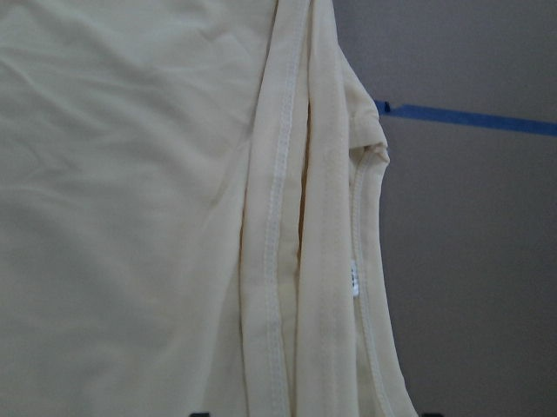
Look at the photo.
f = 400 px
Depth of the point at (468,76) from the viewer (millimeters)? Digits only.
274
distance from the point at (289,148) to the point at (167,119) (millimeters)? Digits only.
70
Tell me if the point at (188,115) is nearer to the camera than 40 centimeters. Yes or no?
Yes.
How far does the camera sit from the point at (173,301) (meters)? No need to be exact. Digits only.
0.20
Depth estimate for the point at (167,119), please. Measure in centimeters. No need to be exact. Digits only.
22
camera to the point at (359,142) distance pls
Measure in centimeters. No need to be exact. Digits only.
24
